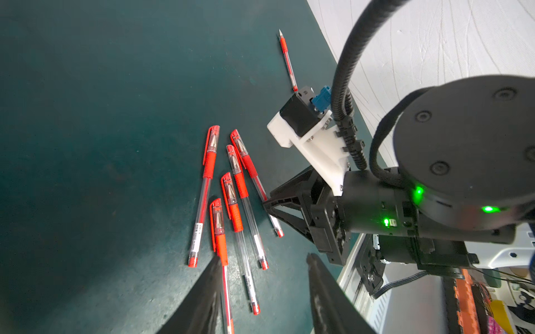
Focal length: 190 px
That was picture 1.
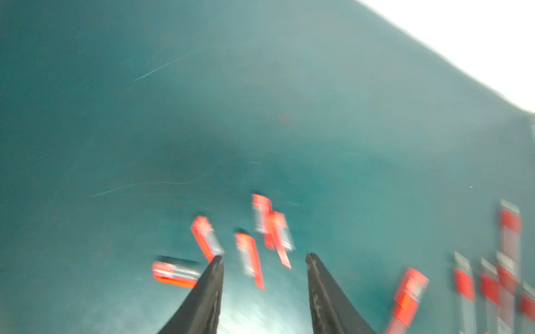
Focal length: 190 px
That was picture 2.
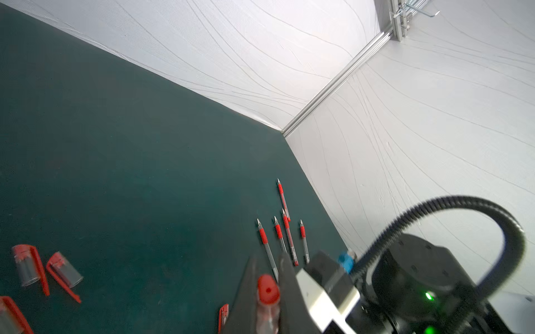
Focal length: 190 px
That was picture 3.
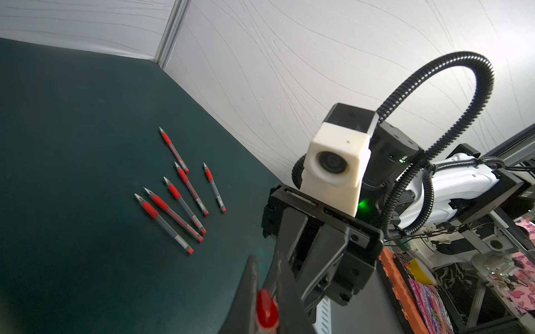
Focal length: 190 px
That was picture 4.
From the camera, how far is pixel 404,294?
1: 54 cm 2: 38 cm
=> 1
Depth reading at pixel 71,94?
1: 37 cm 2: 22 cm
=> 1
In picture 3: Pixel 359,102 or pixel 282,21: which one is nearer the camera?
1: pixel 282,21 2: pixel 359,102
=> 1
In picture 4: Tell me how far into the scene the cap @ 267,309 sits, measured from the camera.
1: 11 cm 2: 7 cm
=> 2
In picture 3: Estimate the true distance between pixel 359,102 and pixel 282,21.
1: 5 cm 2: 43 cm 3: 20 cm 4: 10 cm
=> 2
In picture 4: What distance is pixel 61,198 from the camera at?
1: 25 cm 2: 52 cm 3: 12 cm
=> 1
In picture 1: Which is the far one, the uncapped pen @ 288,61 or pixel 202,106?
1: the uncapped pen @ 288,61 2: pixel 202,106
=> 1
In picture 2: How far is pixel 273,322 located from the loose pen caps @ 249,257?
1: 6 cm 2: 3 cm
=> 1
